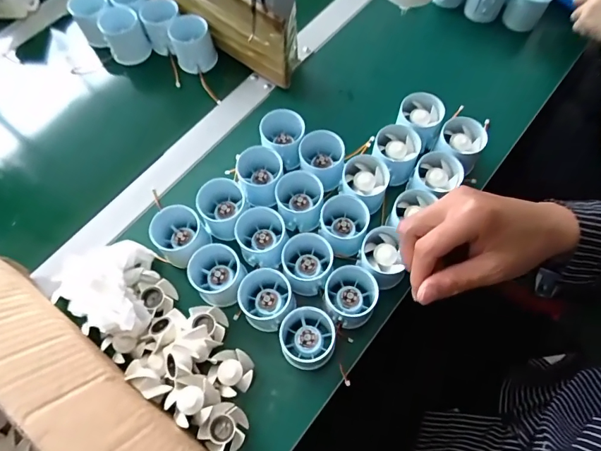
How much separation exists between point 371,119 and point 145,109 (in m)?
0.44

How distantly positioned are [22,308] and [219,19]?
1.333 ft

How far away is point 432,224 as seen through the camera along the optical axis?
13.05 inches

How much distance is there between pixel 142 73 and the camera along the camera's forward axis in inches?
24.95

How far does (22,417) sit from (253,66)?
465 mm

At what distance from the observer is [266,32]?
49.4cm

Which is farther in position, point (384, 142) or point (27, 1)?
point (27, 1)

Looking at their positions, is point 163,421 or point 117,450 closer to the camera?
point 117,450

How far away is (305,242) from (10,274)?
29.2 centimetres

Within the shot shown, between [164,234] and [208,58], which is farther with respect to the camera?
[208,58]

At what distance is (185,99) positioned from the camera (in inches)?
26.56

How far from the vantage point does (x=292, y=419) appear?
0.41m

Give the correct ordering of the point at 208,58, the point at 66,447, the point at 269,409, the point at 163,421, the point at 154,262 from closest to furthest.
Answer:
the point at 66,447 < the point at 163,421 < the point at 269,409 < the point at 154,262 < the point at 208,58

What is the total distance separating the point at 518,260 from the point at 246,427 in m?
0.29

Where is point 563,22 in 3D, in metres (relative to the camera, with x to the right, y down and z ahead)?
(0.380, -0.293, 0.590)

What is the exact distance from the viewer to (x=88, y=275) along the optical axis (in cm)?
41.7

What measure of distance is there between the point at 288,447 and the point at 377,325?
14.8 cm

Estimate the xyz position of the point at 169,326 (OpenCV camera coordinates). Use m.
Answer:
(-0.129, 0.100, 0.412)

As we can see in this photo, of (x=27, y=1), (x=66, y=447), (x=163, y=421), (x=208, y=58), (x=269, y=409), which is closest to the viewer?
(x=66, y=447)

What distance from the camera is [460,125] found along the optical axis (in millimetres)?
487

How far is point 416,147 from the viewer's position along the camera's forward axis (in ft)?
1.53

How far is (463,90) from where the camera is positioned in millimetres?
750

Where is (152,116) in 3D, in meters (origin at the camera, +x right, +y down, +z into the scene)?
(-0.252, -0.186, 0.717)
